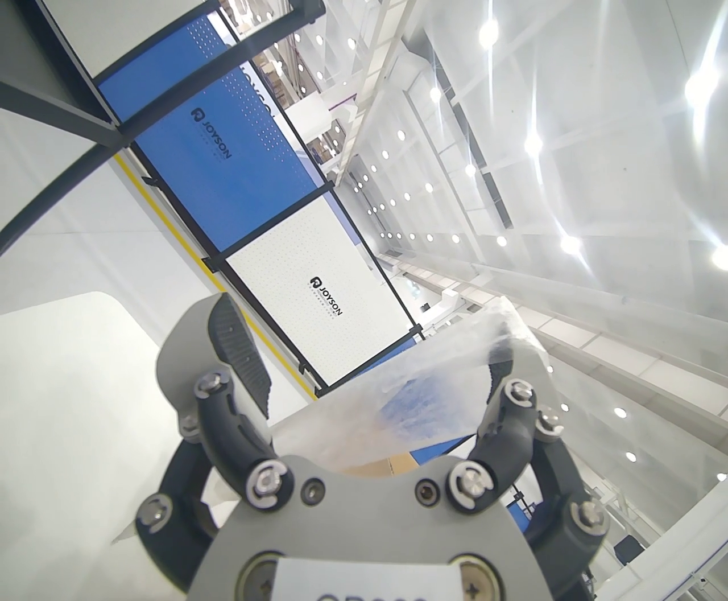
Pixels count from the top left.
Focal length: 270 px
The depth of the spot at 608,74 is 475.1 cm.
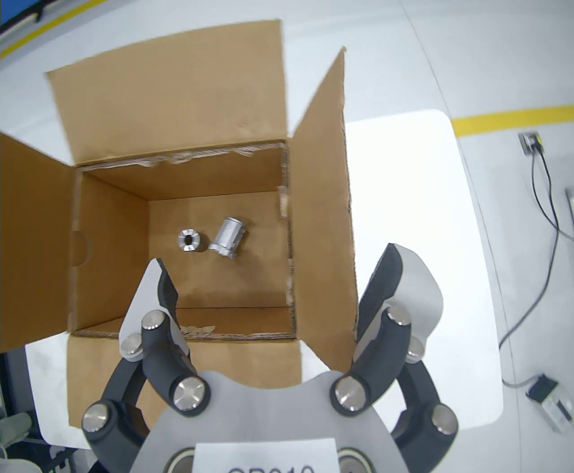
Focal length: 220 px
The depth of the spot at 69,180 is 28.5 cm.
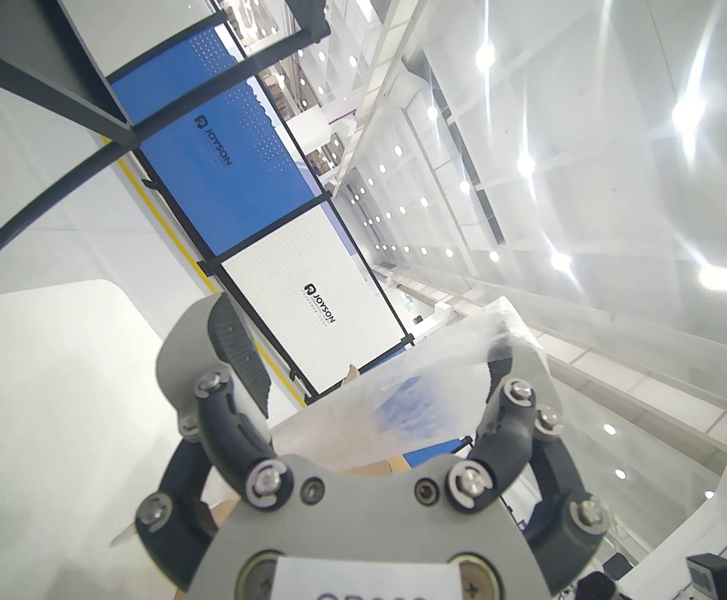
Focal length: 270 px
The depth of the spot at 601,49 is 444.8 cm.
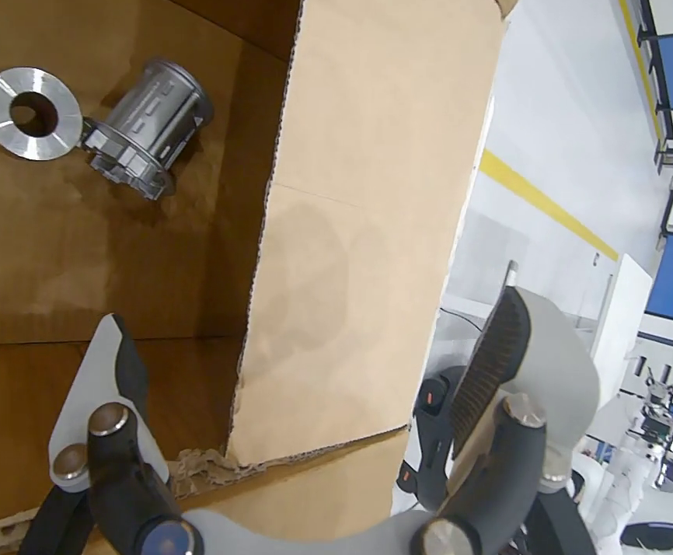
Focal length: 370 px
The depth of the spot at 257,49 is 27.2 cm.
